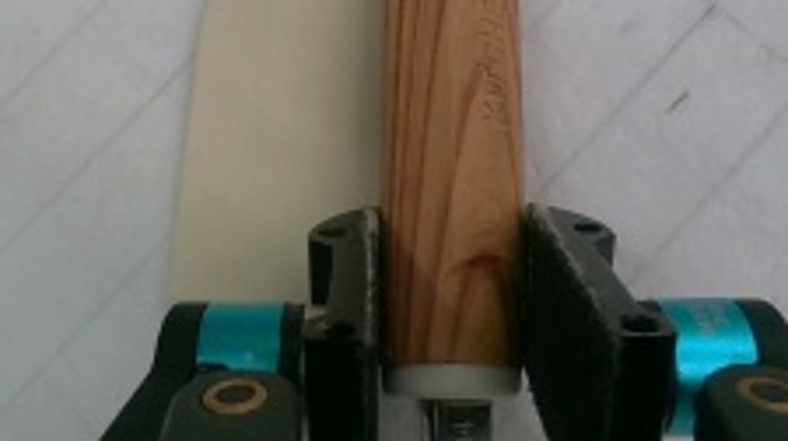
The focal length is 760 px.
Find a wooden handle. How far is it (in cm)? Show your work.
Location: (453, 131)
Endpoints: (386, 96), (520, 96)
Size in the image = 520 - 386 = 134 px
Physical size ≈ 1.6 cm
Distance = focal length · physical size / size in the image = 760 · 1.6 / 134 = 9.1 cm
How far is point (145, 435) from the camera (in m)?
0.069
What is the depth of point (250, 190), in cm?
12.2
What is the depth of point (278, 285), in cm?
11.9
